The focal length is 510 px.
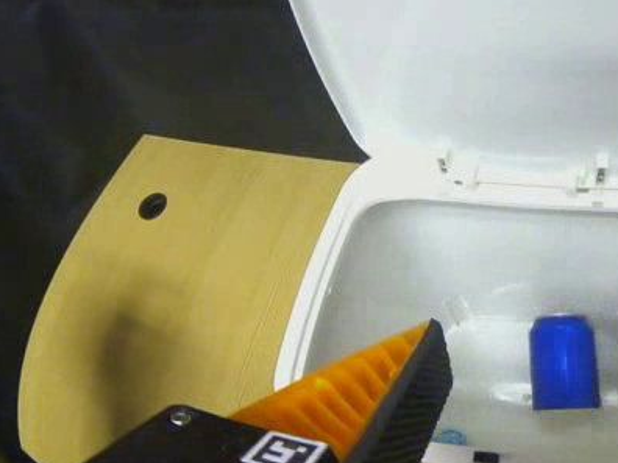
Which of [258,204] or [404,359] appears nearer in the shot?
[404,359]

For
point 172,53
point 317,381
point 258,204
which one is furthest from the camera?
point 258,204

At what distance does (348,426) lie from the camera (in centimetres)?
10.9

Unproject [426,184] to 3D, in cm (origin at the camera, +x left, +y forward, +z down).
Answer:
(-7.2, 29.7, -3.2)

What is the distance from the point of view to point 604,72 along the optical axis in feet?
0.57

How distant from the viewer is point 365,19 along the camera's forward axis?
0.20m

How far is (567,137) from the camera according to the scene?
0.745 feet

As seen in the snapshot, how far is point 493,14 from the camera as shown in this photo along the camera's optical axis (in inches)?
6.69

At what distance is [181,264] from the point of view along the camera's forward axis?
772mm

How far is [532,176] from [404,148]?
0.259 ft

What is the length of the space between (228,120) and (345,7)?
1.825 feet

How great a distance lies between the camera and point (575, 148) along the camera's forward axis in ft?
0.76

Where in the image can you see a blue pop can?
[564,360]

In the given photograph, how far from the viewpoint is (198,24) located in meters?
0.51

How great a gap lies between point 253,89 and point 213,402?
445 millimetres

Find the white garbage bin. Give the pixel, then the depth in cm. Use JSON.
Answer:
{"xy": [317, 311], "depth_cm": 27.6}

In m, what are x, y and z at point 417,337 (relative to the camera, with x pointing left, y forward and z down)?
(-0.030, 0.150, 0.037)

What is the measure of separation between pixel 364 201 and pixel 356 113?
62 mm

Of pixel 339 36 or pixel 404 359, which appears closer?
pixel 404 359
